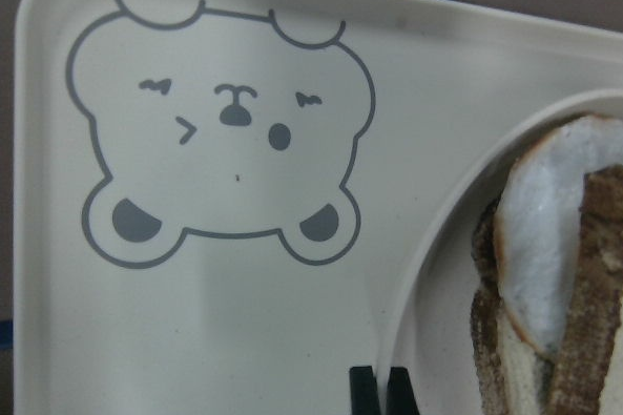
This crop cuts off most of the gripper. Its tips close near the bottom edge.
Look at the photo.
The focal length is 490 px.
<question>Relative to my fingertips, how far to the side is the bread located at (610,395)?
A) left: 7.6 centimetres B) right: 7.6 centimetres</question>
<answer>B</answer>
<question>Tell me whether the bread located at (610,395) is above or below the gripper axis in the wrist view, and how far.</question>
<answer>Up: 0.2 centimetres</answer>
